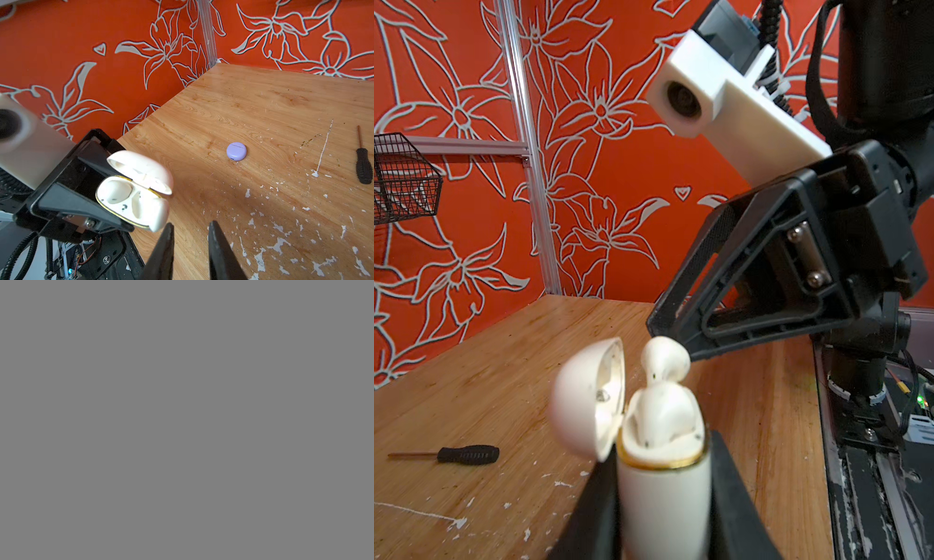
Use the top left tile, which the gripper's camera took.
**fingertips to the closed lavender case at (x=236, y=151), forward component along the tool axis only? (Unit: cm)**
Approx. 28 centimeters.

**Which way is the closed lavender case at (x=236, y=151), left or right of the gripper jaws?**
Right, that's it.

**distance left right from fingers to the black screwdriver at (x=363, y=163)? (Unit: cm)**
Approximately 33 centimeters right.

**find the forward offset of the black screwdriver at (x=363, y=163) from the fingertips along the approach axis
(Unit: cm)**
Around 19 centimeters to go.

